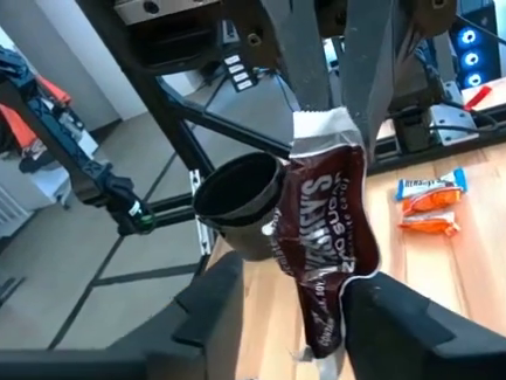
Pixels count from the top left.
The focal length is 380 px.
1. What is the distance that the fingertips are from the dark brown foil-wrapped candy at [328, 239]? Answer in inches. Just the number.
0.7
